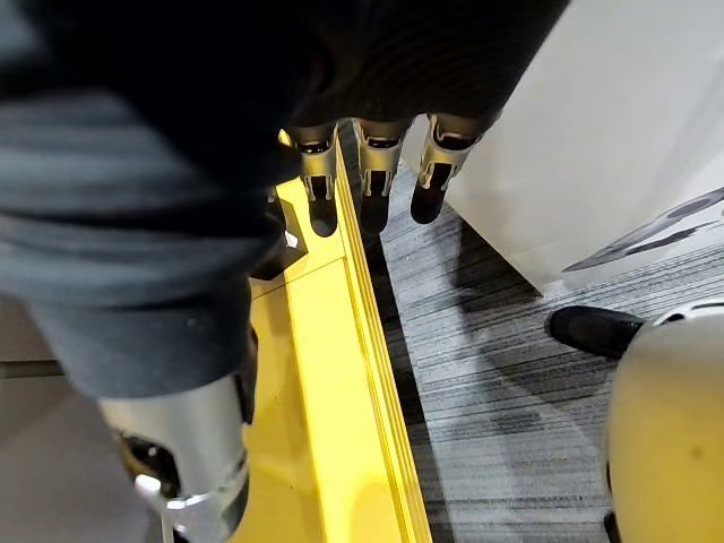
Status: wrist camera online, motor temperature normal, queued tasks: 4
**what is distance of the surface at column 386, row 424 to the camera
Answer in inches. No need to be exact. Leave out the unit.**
14

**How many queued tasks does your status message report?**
The status message reports 4 queued tasks.

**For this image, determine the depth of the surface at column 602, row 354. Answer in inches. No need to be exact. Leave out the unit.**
18

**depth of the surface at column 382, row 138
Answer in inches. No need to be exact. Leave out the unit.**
5

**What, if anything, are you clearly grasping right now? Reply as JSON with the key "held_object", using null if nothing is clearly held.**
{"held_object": null}

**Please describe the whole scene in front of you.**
A dark robotic hand with metallic finger joints and black fingertips reaches in from the top and left, over a bright yellow ledge or frame. To the right is a grey striped floor with a white panel standing on it. A blurry, rounded pale and yellow object with a black tip fills the lower right corner.

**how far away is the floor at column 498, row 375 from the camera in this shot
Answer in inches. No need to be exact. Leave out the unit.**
22

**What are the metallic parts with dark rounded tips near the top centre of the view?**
Robotic fingers

